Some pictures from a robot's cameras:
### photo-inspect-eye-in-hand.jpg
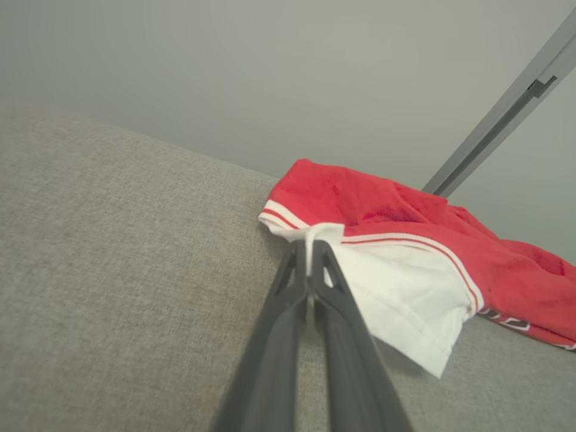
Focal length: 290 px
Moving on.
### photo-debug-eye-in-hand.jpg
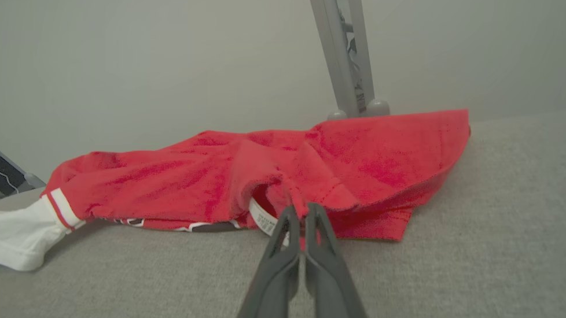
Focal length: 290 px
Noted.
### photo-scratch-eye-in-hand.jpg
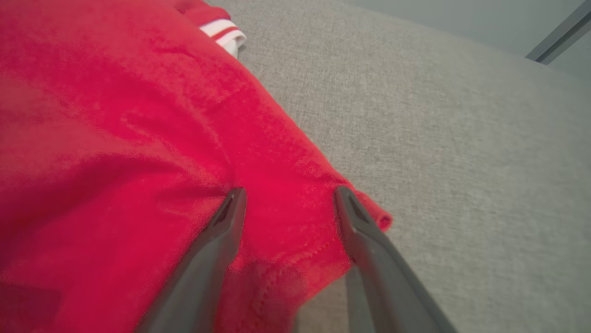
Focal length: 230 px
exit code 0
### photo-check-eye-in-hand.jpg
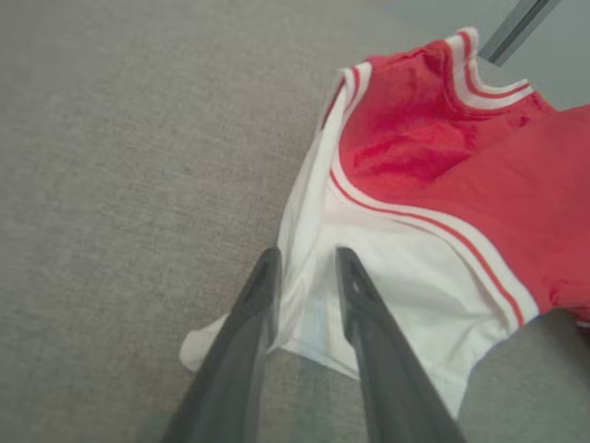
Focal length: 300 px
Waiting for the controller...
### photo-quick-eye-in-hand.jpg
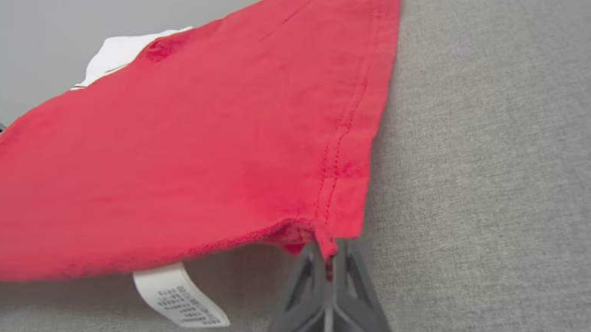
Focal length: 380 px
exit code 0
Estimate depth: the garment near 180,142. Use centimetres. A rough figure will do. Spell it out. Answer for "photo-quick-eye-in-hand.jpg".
twenty-three centimetres
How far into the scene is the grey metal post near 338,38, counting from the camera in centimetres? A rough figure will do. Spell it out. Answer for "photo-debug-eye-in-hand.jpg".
forty-five centimetres
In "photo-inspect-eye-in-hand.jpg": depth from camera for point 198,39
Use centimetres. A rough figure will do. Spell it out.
forty-one centimetres
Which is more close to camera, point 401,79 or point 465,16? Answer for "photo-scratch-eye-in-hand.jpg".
point 401,79
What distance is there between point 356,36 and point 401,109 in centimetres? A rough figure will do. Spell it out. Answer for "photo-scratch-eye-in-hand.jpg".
six centimetres
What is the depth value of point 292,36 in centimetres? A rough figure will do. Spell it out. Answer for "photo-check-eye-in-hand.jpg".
twenty-two centimetres
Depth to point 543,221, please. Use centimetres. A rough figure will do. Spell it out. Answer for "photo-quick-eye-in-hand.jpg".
thirteen centimetres
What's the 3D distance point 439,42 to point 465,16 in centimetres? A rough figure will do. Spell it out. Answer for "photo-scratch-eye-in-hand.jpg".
forty-one centimetres
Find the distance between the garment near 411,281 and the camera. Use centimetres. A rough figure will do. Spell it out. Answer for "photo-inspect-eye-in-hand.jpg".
fifteen centimetres
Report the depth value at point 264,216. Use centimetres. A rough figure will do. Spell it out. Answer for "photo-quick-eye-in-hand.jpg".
sixteen centimetres
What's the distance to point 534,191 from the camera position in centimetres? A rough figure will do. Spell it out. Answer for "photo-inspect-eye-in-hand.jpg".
fifty-three centimetres
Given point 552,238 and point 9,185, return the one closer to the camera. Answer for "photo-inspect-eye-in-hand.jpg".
point 9,185
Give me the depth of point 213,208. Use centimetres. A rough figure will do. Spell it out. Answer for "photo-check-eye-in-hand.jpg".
fourteen centimetres
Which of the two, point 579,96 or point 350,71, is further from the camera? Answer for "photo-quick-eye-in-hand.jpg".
point 350,71
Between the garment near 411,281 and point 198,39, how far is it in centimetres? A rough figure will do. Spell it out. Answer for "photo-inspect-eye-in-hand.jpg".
forty-two centimetres
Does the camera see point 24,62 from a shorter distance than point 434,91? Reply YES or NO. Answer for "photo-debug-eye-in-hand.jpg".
NO
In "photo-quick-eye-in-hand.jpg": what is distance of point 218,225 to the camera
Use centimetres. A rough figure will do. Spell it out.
sixteen centimetres
